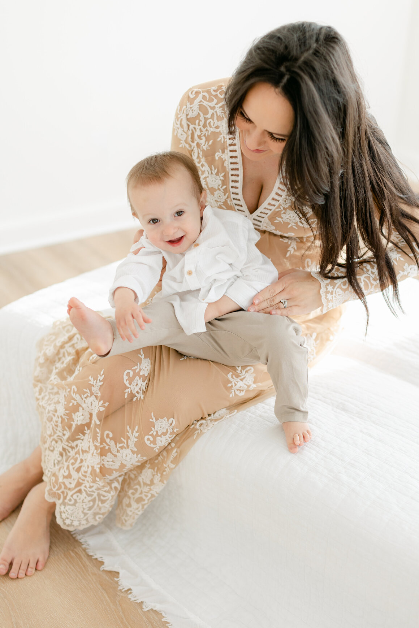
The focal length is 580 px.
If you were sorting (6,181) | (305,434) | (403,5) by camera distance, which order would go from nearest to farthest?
(305,434) → (6,181) → (403,5)

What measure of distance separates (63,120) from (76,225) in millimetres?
557

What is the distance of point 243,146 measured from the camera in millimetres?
1287

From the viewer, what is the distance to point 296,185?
110cm

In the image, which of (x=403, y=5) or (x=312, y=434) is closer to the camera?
(x=312, y=434)

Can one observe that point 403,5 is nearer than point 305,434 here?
No

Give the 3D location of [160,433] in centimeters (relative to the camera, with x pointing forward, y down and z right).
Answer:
(125, 26, -11)

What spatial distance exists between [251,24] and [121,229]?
1.44 metres

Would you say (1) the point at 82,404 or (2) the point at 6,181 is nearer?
(1) the point at 82,404

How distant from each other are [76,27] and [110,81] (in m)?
0.31

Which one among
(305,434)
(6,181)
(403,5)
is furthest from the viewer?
(403,5)

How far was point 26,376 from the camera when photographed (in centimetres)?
161

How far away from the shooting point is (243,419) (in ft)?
4.22

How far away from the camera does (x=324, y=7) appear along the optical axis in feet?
11.9

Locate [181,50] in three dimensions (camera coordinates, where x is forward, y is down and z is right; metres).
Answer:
(3.21, -1.47, -0.16)

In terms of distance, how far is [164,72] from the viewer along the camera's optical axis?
320cm

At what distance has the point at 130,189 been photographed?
4.02 ft

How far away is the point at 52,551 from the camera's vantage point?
1.37 metres

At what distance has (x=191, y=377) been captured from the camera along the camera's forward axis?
127 cm

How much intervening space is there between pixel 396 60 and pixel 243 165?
3.28m

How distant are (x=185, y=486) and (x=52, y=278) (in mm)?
1650

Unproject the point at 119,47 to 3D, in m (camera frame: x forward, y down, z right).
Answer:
(3.00, -1.38, -0.47)

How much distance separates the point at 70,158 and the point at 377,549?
2.64 meters
